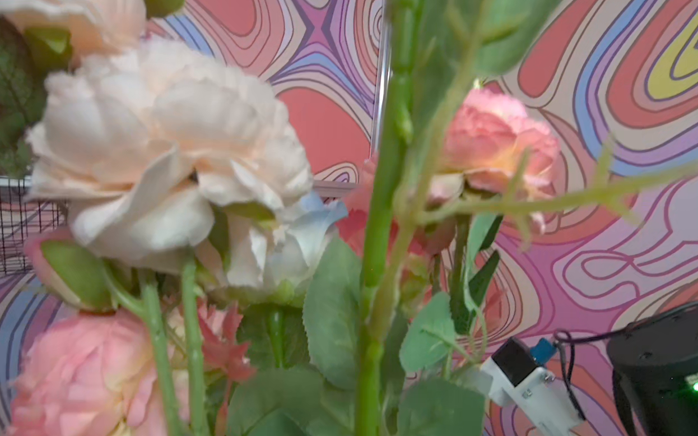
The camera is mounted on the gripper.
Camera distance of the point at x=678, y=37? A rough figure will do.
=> 51 centimetres
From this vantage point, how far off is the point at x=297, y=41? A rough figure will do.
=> 74 centimetres
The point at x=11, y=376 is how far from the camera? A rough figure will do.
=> 49 centimetres
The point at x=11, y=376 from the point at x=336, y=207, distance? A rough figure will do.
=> 58 centimetres
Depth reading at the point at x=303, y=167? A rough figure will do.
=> 13 centimetres
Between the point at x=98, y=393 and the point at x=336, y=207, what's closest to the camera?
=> the point at x=98, y=393
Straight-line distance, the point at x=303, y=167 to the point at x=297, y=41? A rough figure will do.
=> 68 centimetres
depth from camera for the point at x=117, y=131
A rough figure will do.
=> 10 centimetres
